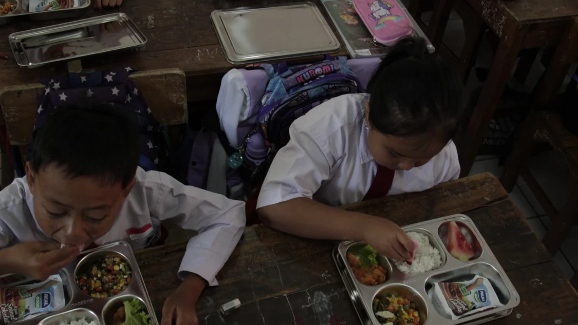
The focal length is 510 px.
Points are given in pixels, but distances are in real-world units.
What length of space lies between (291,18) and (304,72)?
1.39 ft

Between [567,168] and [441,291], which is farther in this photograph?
[567,168]

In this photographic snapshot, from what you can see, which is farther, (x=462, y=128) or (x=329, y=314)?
(x=462, y=128)

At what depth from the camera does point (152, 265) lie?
1211 millimetres

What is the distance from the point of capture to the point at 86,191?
103 cm

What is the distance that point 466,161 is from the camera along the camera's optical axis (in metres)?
2.68

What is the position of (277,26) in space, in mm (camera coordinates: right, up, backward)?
(-46, 535, -2007)

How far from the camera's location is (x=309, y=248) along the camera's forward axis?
1290mm

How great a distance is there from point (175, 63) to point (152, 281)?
88cm

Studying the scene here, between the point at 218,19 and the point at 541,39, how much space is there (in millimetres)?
1352

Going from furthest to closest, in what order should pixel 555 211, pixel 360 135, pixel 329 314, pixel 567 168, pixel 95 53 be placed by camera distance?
pixel 567 168 → pixel 555 211 → pixel 95 53 → pixel 360 135 → pixel 329 314

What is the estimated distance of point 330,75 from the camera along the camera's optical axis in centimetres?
174

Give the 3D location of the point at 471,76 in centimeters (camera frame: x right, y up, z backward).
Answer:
(120, 56, -333)

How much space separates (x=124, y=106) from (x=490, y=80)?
5.35 feet

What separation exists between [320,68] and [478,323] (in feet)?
3.15

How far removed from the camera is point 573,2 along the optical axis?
2160mm

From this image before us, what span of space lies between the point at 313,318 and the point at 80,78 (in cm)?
103

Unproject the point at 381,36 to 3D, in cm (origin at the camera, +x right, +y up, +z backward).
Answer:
(37, 50, -202)

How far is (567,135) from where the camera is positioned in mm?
2181

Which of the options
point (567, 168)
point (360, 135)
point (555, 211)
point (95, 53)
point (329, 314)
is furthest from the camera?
point (567, 168)

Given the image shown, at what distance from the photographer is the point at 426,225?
1341mm

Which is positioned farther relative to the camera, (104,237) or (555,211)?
(555,211)

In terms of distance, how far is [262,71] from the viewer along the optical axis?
69.1 inches
